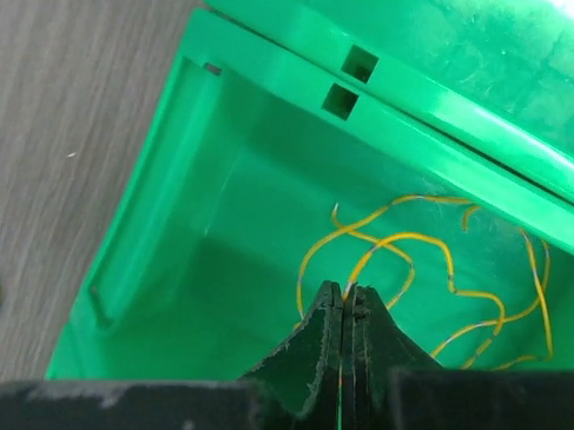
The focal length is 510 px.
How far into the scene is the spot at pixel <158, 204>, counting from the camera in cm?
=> 16.9
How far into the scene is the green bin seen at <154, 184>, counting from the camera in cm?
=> 17.1
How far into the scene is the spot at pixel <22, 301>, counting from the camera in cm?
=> 23.7
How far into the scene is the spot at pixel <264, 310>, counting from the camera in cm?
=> 21.6
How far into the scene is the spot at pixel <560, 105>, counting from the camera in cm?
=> 18.1
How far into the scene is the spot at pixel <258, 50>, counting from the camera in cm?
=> 12.5
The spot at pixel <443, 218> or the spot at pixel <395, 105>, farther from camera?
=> spot at pixel <443, 218>
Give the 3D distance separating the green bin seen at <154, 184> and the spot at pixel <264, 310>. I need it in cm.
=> 7.5
